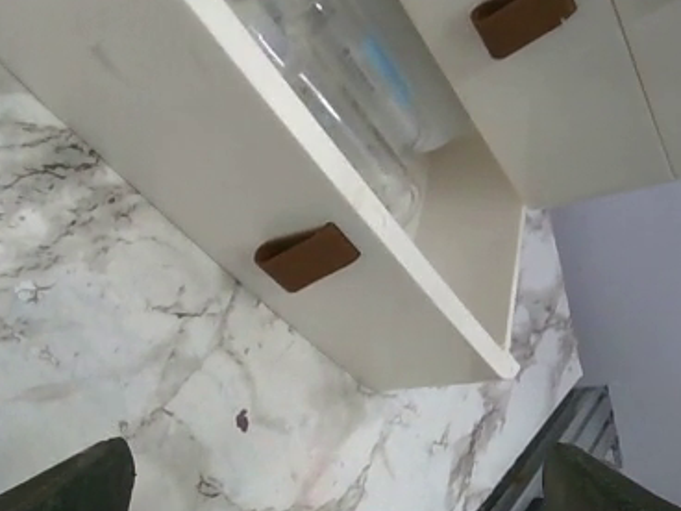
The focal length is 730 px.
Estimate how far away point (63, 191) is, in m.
0.24
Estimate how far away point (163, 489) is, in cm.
26.8
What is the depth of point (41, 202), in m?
0.24
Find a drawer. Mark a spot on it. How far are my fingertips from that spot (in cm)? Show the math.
Where the fingertips would meet: at (335, 458), depth ≈ 14.9 cm
Drawer: at (557, 108), depth ≈ 32.6 cm
Ahead = object depth − fingertip depth = 32.6 − 14.9 = 17.7 cm
Right of the fingertips ≈ 9.2 cm
Down from the fingertips ≈ -13.5 cm
Distance = √(ahead² + right² + down²) = √(17.7² + 9.2² + (-13.5)²) = 24.1 cm
